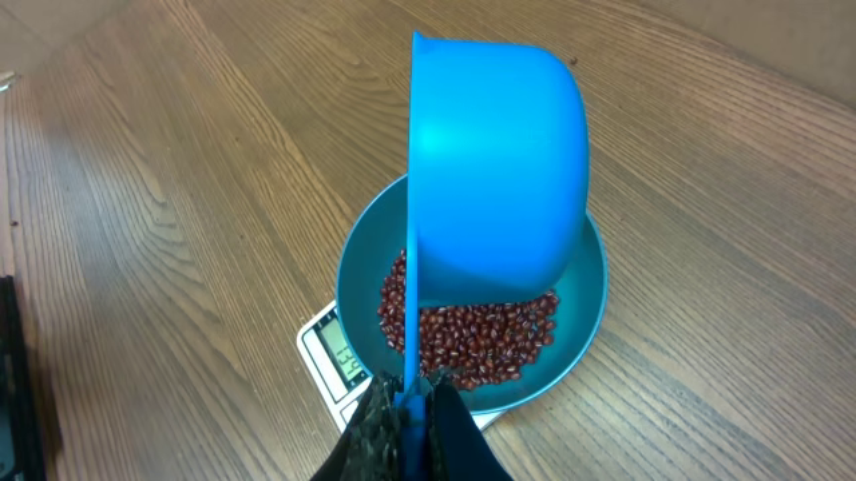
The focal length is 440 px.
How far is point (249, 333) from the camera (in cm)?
40.4
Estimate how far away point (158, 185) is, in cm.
52.3
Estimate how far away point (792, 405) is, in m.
0.280
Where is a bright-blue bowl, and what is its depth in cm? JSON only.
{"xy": [376, 239], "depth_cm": 31.9}
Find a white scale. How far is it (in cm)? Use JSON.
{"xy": [340, 376], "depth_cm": 34.9}
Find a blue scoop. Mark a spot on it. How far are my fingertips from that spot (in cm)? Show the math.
Where the fingertips would meet: pixel (423, 397), depth ≈ 9.5 cm
Blue scoop: pixel (498, 162), depth ≈ 9.7 cm
Ahead = object depth - fingertip depth = 9.7 - 9.5 = 0.2 cm
Right of the fingertips ≈ 1.7 cm
Down from the fingertips ≈ -5.2 cm
Distance = sqrt(ahead^2 + right^2 + down^2) = sqrt(0.2^2 + 1.7^2 + (-5.2)^2) = 5.5 cm
